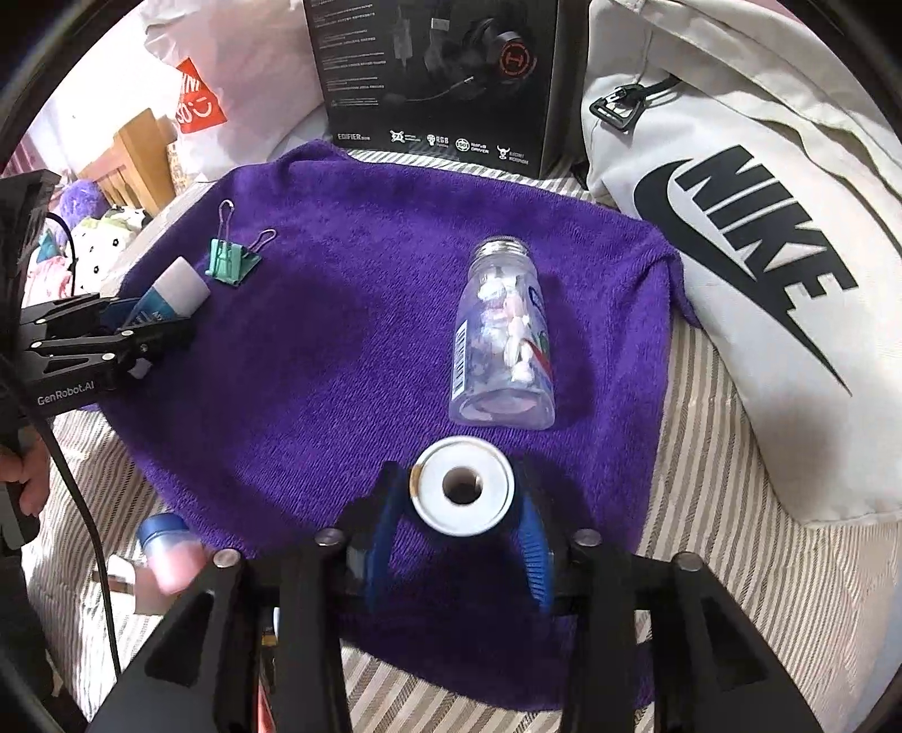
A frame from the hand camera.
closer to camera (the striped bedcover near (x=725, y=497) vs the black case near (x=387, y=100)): striped bedcover
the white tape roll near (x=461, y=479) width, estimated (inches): 1.2
